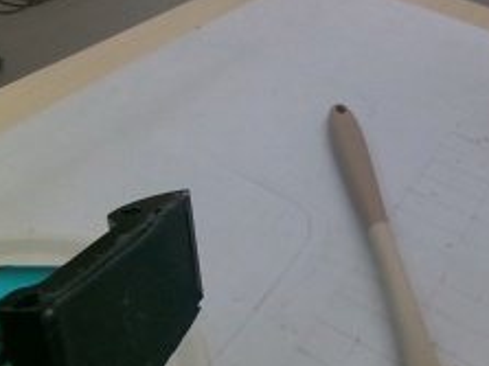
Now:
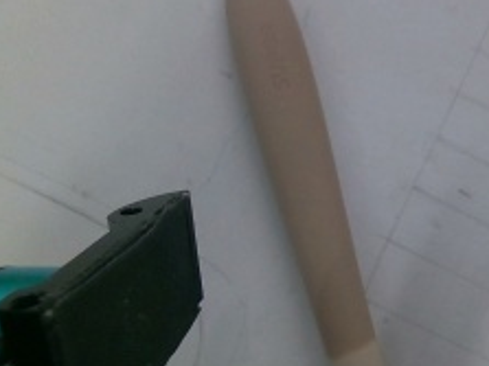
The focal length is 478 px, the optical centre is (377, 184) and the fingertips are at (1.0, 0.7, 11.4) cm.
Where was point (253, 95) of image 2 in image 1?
[339, 147]
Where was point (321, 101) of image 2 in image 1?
[367, 158]
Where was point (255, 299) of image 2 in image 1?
[334, 220]
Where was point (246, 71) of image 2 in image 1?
[337, 143]
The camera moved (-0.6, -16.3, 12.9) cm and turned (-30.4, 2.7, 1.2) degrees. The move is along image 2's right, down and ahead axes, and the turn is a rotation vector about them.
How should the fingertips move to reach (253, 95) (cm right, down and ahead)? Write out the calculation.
Match in image 1: (339, 147)
Lens distortion: small
With the camera's turn undone = (339, 147) rotated by (30.4, -2.7, -1.2) degrees = (301, -148)
Shift in y = -148 - 95 = -243 px
Pixels from centre = -148 - 184 = -332 px
Depth = (focal length × move down - pixels from centre × move ahead) / shift = (478 × (-16.3) - (-332) × 12.9) / (-243) = (-7791.4 - (-4282.8)) / (-243) = -3508.6 / (-243) = 14.4 cm
Right of the camera = (x - centre x) × depth / focal length = (253 - 377) × 14.4 / 478 = -3.7 cm
Down from the camera = (y - centre y) × depth / focal length = (95 - 184) × 14.4 / 478 = -2.7 cm
Offset = (right, down, depth) - fingertips = (-3.7, -2.7, 14.4) - (1.0, 0.7, 11.4) = (-4.7, -3.4, 3.0) cm
Between the fingers? no
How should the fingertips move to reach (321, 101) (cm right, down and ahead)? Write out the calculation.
Match in image 1: (367, 158)
Lens distortion: small
With the camera's turn undone = (367, 158) rotated by (30.4, -2.7, -1.2) degrees = (336, -132)
Shift in y = -132 - 101 = -233 px
Pixels from centre = -132 - 184 = -316 px
Depth = (focal length × move down - pixels from centre × move ahead) / shift = (478 × (-16.3) - (-316) × 12.9) / (-233) = (-7791.4 - (-4076.4)) / (-233) = -3715 / (-233) = 15.9 cm
Right of the camera = (x - centre x) × depth / focal length = (321 - 377) × 15.9 / 478 = -1.9 cm
Down from the camera = (y - centre y) × depth / focal length = (101 - 184) × 15.9 / 478 = -2.8 cm
Offset = (right, down, depth) - fingertips = (-1.9, -2.8, 15.9) - (1.0, 0.7, 11.4) = (-2.9, -3.5, 4.5) cm
Between the fingers? no
